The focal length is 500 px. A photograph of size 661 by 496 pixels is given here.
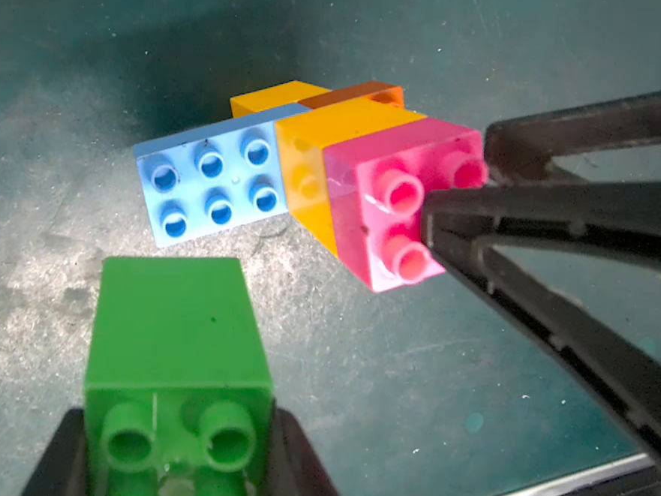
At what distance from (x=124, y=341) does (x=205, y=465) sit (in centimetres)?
2.4

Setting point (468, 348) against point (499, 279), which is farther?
point (468, 348)

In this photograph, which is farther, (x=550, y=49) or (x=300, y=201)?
(x=550, y=49)

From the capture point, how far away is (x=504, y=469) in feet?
1.160

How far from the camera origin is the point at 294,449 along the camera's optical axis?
8.9 cm

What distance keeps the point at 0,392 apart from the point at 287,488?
0.191 m

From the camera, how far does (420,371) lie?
305 millimetres

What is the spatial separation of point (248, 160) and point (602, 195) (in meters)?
0.094

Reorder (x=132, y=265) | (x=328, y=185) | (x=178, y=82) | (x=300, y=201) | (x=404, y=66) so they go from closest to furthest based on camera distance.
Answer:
(x=132, y=265) < (x=328, y=185) < (x=300, y=201) < (x=178, y=82) < (x=404, y=66)

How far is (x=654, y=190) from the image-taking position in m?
0.101

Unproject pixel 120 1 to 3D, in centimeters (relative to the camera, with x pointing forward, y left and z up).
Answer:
(17.7, 8.1, 9.1)

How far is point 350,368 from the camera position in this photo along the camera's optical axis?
285 millimetres

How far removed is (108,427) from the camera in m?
0.081

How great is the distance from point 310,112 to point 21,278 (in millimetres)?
140

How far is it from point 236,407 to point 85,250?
14.8cm

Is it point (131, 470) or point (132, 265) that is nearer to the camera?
point (131, 470)

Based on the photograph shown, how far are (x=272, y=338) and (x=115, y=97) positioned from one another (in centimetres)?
13.3

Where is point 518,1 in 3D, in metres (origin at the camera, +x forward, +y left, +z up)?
(0.256, -0.084, 0.108)

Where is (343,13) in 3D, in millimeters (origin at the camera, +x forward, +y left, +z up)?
(221, -6, 96)

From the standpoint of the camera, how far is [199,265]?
0.112 m

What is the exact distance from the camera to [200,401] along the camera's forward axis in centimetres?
8.7

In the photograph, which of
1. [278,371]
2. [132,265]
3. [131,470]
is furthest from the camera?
[278,371]

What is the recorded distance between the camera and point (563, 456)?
1.214 feet
